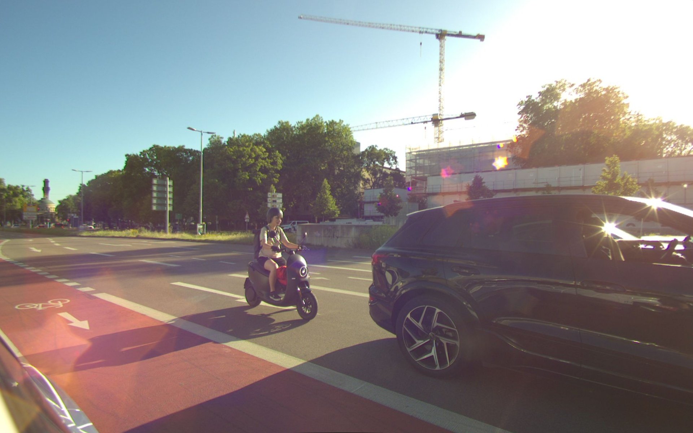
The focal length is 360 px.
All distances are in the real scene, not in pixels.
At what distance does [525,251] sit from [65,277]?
11.6m

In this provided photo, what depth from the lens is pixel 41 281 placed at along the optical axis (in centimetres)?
928

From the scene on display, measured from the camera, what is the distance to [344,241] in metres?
16.7

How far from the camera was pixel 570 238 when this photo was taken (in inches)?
110

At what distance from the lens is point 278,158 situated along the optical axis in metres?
68.0

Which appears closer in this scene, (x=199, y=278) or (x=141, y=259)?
(x=199, y=278)

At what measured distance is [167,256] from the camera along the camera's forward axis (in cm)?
1600

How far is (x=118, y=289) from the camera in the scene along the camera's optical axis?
811 centimetres

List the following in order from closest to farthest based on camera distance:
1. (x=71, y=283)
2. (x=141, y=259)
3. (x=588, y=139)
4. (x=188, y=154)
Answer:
(x=71, y=283) → (x=141, y=259) → (x=588, y=139) → (x=188, y=154)

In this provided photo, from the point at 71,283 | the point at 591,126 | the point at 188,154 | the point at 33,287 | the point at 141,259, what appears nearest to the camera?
the point at 33,287

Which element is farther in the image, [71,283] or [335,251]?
[335,251]

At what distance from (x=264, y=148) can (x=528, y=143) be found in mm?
47995

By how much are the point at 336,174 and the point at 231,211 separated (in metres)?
26.4

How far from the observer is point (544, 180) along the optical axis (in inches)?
1751

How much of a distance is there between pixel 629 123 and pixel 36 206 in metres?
98.0

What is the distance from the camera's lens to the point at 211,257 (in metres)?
14.7

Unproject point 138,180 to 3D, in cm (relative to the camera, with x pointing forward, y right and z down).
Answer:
(7914, -4462, -742)

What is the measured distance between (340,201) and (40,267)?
68.3m

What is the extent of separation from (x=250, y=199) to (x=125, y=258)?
4766 centimetres

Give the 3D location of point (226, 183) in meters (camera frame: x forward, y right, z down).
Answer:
(62.66, -19.96, -5.46)

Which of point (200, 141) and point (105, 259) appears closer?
point (105, 259)

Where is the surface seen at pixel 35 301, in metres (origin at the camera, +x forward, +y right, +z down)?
(6.84, -5.81, 1.59)

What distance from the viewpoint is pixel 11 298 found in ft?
23.6
